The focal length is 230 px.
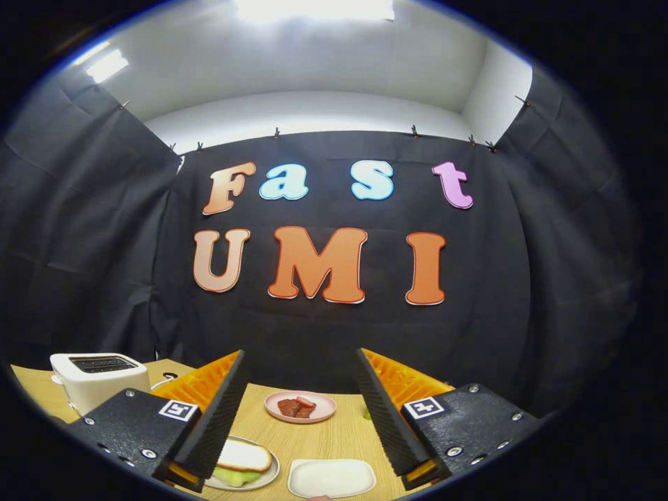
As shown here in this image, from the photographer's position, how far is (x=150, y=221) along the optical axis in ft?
3.20

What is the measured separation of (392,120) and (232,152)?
1132 millimetres

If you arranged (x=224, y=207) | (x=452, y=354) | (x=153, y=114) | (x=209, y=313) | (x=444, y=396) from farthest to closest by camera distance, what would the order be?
(x=153, y=114), (x=224, y=207), (x=209, y=313), (x=452, y=354), (x=444, y=396)

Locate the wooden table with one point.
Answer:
(303,435)

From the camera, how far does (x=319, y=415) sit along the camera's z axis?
0.46 metres

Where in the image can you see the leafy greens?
(234,476)

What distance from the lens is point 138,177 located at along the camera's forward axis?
0.88 m

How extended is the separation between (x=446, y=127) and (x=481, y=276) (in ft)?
4.33

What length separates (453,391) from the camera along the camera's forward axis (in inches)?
2.68

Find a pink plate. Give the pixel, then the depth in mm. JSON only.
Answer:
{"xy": [300, 406], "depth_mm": 468}

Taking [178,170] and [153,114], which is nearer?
[178,170]

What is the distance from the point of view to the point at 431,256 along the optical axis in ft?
2.79

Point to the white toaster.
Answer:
[98,379]

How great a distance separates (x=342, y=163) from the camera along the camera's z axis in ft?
3.47

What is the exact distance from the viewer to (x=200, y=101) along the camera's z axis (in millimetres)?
1482

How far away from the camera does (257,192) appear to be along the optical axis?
1.04 m

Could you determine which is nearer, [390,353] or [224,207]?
[390,353]

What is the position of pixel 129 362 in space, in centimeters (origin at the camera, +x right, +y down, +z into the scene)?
(-40.4, 26.2, 26.0)

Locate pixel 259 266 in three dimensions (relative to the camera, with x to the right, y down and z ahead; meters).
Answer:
(-0.309, 0.074, 0.908)

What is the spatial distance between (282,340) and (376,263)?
496 millimetres

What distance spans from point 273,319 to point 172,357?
2.210ft

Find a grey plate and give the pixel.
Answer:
[261,480]
